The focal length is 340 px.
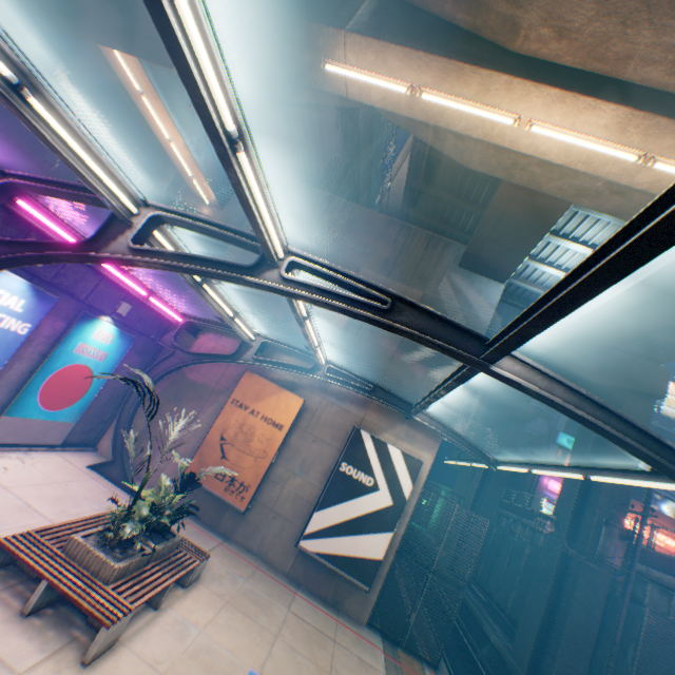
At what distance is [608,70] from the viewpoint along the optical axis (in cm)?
633

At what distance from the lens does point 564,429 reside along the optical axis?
3422 cm

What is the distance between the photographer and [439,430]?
1143 centimetres

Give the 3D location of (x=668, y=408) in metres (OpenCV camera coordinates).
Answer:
(34.66, 7.46, 35.38)

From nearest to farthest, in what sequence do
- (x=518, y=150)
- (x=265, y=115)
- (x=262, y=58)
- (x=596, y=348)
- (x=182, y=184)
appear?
(x=518, y=150) < (x=262, y=58) < (x=265, y=115) < (x=596, y=348) < (x=182, y=184)

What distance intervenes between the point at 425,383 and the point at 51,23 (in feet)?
64.2

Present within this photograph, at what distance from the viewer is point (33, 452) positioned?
1070cm

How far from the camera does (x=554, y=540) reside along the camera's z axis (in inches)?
646

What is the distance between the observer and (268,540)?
1211cm

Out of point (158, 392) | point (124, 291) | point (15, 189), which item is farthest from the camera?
point (158, 392)

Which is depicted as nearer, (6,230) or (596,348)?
(6,230)

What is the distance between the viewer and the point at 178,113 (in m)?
15.8

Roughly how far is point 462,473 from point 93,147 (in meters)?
46.3

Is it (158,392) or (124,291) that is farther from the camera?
(158,392)

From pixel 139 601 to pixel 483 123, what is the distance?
1198 centimetres

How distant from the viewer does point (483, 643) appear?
58.3ft

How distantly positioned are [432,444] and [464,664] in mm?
11423

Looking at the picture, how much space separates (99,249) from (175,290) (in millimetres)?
8250

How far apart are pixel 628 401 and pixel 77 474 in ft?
77.6

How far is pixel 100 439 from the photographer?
44.4 ft

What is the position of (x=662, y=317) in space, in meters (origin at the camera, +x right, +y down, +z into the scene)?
(11.64, -0.70, 12.08)

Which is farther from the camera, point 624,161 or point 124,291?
point 124,291

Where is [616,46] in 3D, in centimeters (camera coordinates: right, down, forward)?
(497, -517, 601)
